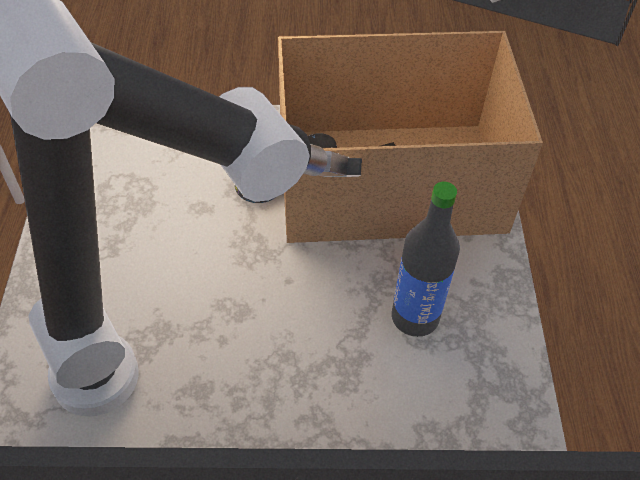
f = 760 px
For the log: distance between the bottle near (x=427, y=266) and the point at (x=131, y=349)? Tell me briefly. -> roughly 447 mm
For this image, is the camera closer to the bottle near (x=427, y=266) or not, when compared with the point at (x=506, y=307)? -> Yes
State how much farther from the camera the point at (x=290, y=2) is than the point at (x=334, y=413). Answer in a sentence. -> The gap is 1744 mm.
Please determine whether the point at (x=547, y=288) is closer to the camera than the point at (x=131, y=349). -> No
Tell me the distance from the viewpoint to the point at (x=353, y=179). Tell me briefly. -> Roughly 1155 mm.
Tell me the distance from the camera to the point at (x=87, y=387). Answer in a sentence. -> It's roughly 1061 mm from the lens.
